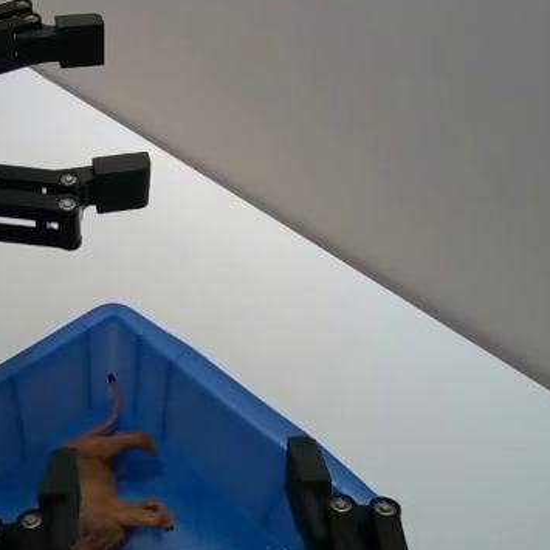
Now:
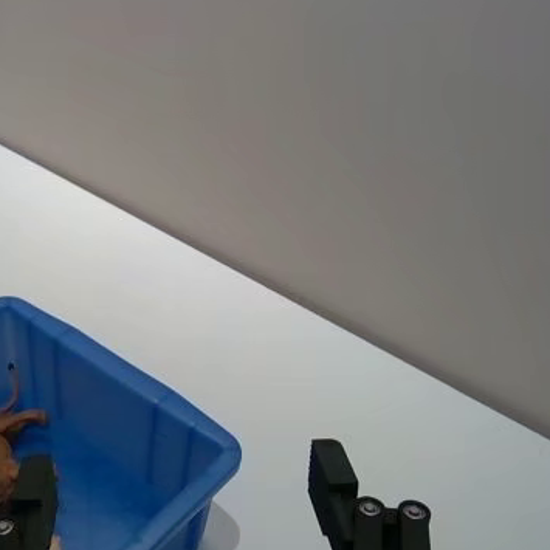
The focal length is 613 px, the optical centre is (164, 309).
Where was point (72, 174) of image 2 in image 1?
[161, 141]
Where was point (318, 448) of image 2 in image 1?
on the gripper
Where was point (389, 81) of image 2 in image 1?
out of view
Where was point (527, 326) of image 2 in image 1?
out of view
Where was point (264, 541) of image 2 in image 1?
out of view
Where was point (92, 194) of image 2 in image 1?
[184, 166]
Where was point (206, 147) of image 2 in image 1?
[327, 126]
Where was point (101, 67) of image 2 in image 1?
[208, 25]
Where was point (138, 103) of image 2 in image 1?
[249, 68]
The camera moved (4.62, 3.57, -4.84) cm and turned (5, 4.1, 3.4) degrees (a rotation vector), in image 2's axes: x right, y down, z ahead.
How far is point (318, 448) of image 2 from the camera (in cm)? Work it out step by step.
In image 1: it moves with the camera, so can't triangulate
Depth ≈ 16.8 cm
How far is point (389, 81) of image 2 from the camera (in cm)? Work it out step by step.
In image 1: out of view, so can't triangulate
Depth ≈ 39.8 cm
